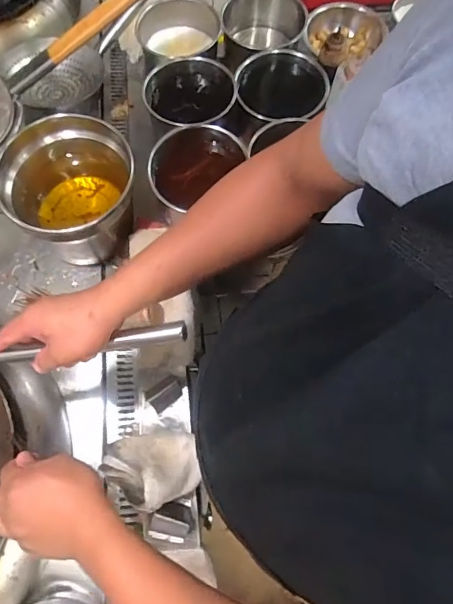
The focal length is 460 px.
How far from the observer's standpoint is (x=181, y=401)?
762mm

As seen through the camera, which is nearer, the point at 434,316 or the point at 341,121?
the point at 434,316

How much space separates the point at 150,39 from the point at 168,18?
0.07 metres

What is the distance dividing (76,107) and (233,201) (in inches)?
27.31

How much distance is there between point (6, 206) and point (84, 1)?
2.440 ft

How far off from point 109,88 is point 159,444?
832 millimetres

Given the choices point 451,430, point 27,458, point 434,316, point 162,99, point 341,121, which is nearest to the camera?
point 451,430

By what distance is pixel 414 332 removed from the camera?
22.8 cm

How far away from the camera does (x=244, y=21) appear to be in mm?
952

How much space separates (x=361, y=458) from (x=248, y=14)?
1000 mm

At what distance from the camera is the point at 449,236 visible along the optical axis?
220 millimetres

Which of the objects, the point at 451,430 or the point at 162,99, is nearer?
the point at 451,430

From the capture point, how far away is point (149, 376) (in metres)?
0.78

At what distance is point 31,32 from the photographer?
0.98 metres

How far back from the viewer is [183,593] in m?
0.43

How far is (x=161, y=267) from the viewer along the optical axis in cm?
48.5

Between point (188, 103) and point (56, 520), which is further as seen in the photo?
point (188, 103)

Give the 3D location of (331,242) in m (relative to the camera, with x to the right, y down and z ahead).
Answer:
(0.066, -0.041, 0.303)

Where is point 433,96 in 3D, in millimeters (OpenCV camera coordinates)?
(103, -104, 228)

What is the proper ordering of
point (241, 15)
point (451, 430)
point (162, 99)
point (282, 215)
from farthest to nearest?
point (241, 15)
point (162, 99)
point (282, 215)
point (451, 430)

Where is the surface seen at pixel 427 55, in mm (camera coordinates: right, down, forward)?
(105, -131, 236)

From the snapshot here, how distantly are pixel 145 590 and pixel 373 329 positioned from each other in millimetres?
328

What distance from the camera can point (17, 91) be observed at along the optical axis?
0.74m
